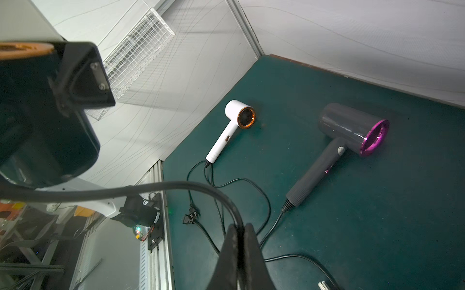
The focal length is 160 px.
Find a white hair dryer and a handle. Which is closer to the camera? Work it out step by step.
White hair dryer: pixel (239, 112), depth ≈ 55.8 cm
Handle: pixel (335, 149), depth ≈ 35.0 cm
Depths: 35.0 < 55.8
Closer to the camera: handle
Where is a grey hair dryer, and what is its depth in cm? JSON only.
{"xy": [357, 131], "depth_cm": 32.0}
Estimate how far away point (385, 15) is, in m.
0.32
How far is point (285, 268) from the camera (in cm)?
32.5
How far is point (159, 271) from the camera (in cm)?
49.4
